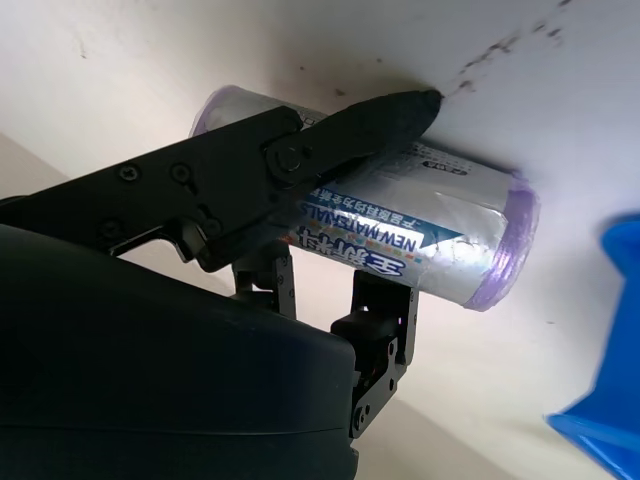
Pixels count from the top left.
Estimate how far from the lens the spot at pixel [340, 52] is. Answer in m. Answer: It's 0.14 m away.
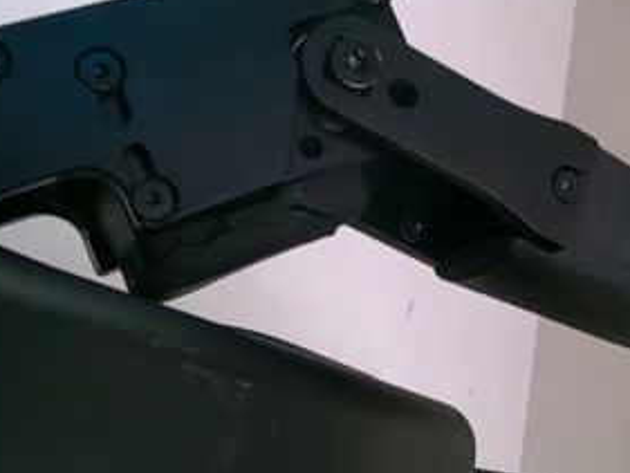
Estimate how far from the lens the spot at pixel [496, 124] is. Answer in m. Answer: It's 0.09 m away.
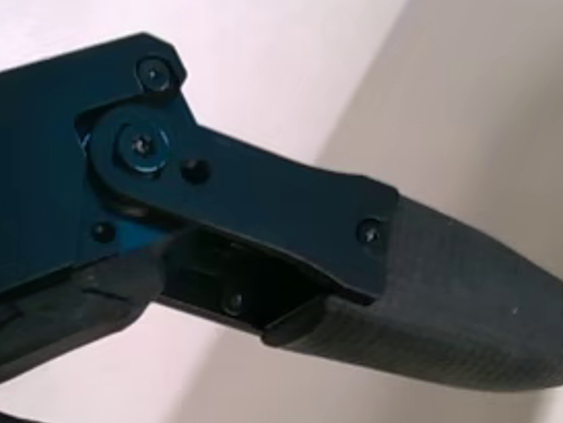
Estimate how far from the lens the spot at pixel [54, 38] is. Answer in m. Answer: It's 0.36 m away.
